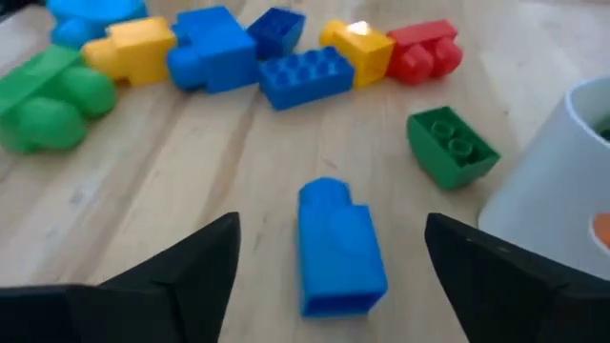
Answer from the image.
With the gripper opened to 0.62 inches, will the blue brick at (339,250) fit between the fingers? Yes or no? No.
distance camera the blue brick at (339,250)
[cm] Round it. Approximately 12 centimetres.
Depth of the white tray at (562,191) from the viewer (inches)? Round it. Approximately 4 inches.
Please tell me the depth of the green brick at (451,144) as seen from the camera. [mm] Approximately 181 millimetres.
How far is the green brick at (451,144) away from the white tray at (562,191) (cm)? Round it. Approximately 7 centimetres.
